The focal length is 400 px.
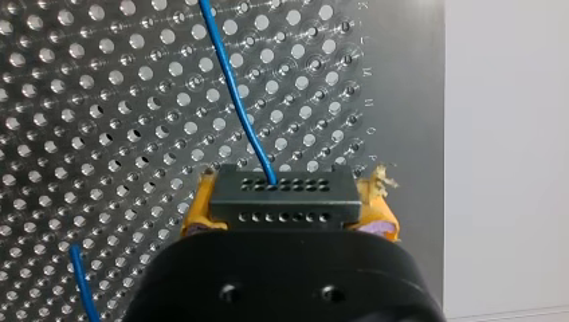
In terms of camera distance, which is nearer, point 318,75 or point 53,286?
point 318,75

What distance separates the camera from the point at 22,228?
0.31 meters

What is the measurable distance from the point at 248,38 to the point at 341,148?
97 millimetres

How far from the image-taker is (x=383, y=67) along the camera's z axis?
0.26 metres

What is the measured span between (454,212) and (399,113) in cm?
9.4

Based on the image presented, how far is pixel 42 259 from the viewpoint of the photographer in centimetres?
32.2

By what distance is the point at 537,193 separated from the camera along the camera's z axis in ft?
0.99

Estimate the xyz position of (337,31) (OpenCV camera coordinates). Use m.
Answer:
(0.034, -0.084, 0.253)

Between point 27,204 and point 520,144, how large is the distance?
0.36 metres

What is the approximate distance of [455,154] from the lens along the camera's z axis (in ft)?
0.95

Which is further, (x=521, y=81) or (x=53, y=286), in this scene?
(x=53, y=286)

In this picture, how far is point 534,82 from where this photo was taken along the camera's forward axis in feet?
0.88

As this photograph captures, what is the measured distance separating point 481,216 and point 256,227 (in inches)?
9.72

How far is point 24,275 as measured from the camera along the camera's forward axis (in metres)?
0.33

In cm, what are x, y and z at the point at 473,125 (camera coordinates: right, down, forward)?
(13.2, -2.8, 28.0)

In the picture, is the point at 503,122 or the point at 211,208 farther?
the point at 503,122

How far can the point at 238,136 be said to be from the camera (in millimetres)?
282
